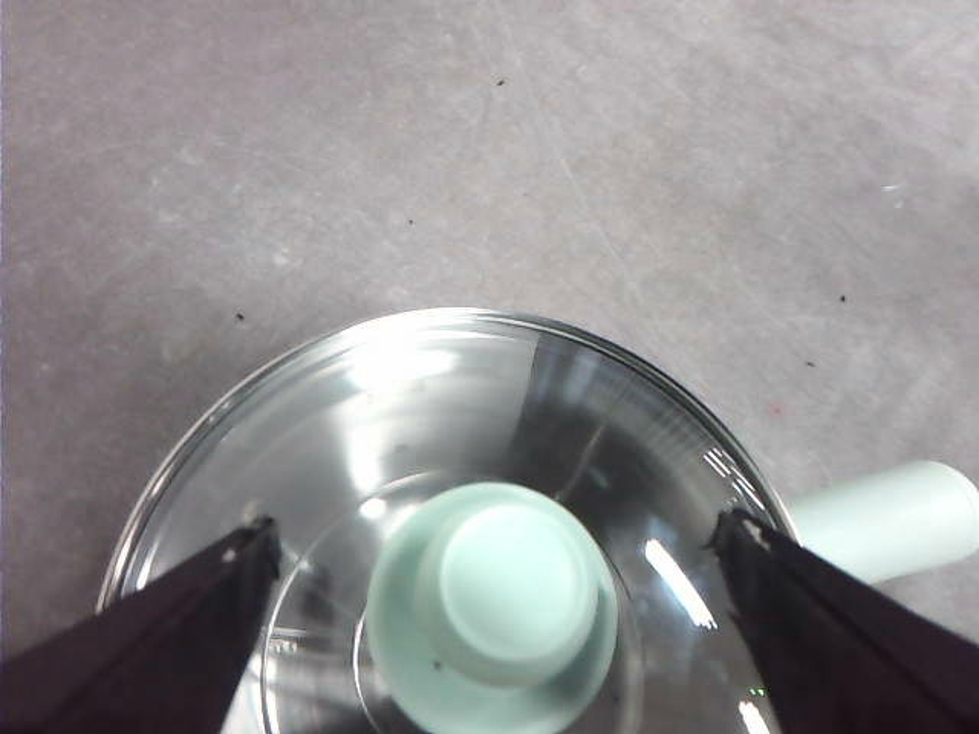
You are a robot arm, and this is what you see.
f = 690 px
Question: The lid at (395, 412) is to the right of the end effector, true?
Answer: nope

Question: What forward distance along the gripper's axis separates the fingertips from the lid at (395, 412)? Roughly is fine.
Answer: 66 mm

